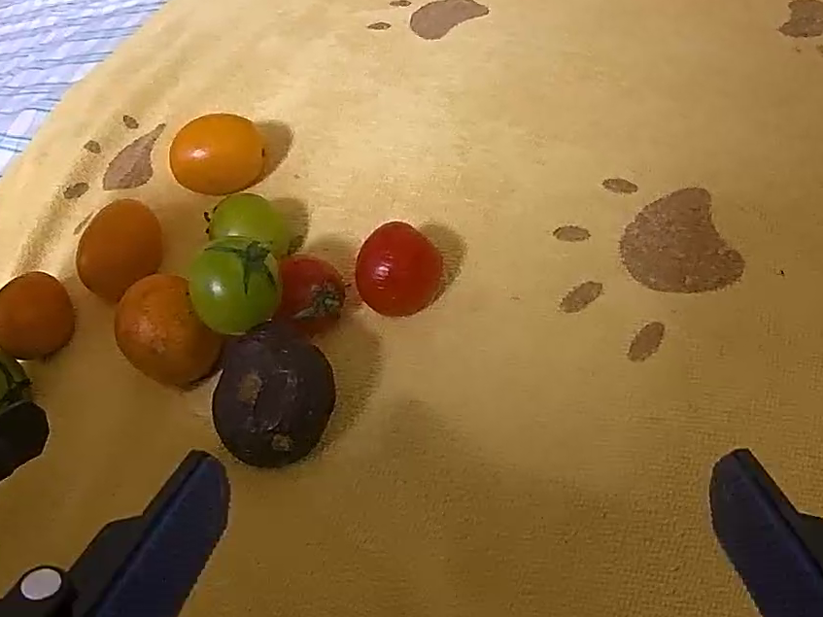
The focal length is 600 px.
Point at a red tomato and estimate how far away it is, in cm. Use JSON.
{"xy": [399, 268], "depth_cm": 17.7}
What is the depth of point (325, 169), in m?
0.233
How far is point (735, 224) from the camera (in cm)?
17.9
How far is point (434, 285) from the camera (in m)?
0.186
